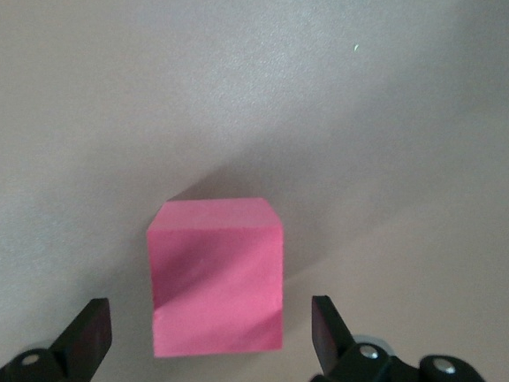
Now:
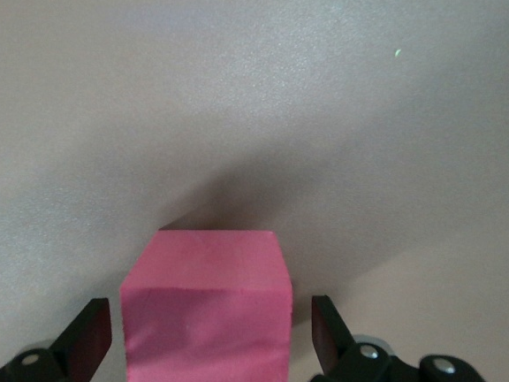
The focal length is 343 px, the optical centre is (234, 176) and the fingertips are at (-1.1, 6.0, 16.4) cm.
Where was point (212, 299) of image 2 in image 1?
[220, 237]
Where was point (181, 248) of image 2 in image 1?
[189, 209]
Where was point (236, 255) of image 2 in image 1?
[235, 211]
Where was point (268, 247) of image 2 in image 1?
[260, 205]
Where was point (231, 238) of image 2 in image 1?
[230, 202]
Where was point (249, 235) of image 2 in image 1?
[244, 200]
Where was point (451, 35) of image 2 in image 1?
[396, 33]
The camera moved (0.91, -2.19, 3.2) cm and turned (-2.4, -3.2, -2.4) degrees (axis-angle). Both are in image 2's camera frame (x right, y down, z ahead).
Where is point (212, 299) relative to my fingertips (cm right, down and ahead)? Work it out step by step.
Same point in image 1: (220, 237)
Lens distortion: small
With the camera's turn undone = (220, 237) rotated by (2.4, 3.2, 2.4) degrees = (237, 222)
Shift in y = 222 - 299 = -77 px
Pixels from centre = 222 - 176 = 46 px
Depth = (focal length * move down - pixels from centre * move ahead) / shift = (343 * (-2.19) - 46 * 3.2) / (-77) = (-751.17 - 147.2) / (-77) = -898.37 / (-77) = 11.7 cm
Right of the camera = (x - centre x) * depth / focal length = (212 - 234) * 11.7 / 343 = -0.8 cm
Down from the camera = (y - centre y) * depth / focal length = (299 - 176) * 11.7 / 343 = 4.2 cm
From the fingertips = (right, down, depth) - fingertips = (-0.8, 4.2, 11.7) - (-1.1, 6.0, 16.4) = (0.3, -1.8, -4.7) cm
Between the fingers? no
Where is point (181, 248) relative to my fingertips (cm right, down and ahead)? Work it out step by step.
Same point in image 1: (189, 209)
Lens distortion: small
With the camera's turn undone = (189, 209) rotated by (2.4, 3.2, 2.4) degrees = (207, 193)
Shift in y = 193 - 248 = -55 px
Pixels from centre = 193 - 176 = 17 px
Depth = (focal length * move down - pixels from centre * move ahead) / shift = (343 * (-2.19) - 17 * 3.2) / (-55) = (-751.17 - 54.4) / (-55) = -805.57 / (-55) = 14.6 cm
Right of the camera = (x - centre x) * depth / focal length = (181 - 234) * 14.6 / 343 = -2.3 cm
Down from the camera = (y - centre y) * depth / focal length = (248 - 176) * 14.6 / 343 = 3.1 cm
From the fingertips = (right, down, depth) - fingertips = (-2.3, 3.1, 14.6) - (-1.1, 6.0, 16.4) = (-1.2, -2.9, -1.8) cm
Between the fingers? no
